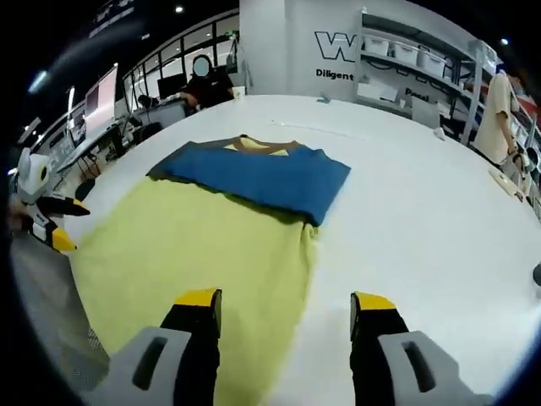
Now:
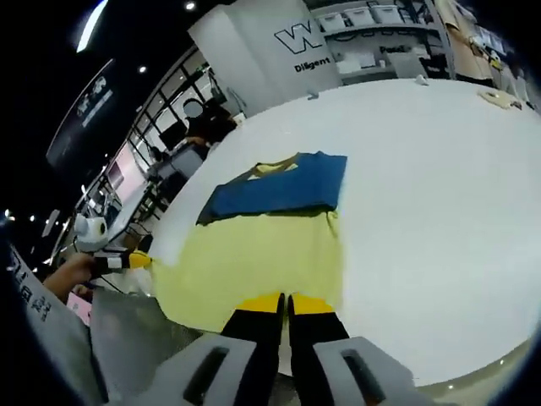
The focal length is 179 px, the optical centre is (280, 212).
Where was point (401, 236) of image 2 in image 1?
hidden
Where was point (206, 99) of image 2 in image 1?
[219, 64]
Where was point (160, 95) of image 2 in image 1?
[180, 42]
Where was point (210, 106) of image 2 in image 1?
[218, 72]
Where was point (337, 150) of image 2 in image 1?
[340, 157]
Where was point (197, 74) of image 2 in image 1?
[224, 37]
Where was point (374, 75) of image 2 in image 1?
[389, 109]
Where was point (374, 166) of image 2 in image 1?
[381, 195]
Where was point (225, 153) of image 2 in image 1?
[211, 116]
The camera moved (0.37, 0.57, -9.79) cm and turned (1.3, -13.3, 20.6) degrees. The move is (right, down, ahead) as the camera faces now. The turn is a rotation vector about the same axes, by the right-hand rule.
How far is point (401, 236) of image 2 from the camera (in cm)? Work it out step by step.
Match in image 1: hidden, so can't triangulate
Depth by eye ≈ 19.0 cm
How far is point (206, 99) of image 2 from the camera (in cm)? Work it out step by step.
Match in image 1: (219, 64)
Lens distortion: too large to triangulate
Depth by eye ≈ 305.9 cm
